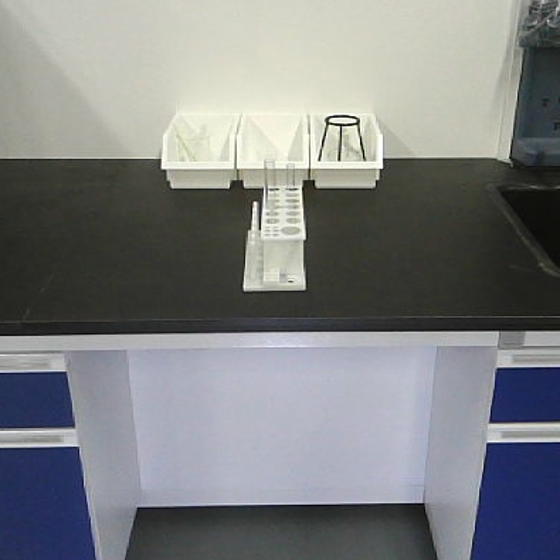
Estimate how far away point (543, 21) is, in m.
1.476
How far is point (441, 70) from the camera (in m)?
1.607
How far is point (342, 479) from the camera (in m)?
1.641
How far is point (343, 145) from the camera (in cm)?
156.1
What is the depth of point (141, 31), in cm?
158.2
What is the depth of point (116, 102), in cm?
163.8
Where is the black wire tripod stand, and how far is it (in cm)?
(340, 125), 163.3 cm
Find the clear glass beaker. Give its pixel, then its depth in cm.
(192, 142), 162.3 cm
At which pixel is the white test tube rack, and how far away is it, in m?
(275, 245), 1.097 m
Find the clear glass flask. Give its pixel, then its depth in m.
(342, 142), 1.570 m
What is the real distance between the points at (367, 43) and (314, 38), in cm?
12.3
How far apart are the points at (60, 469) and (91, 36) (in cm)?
95.6
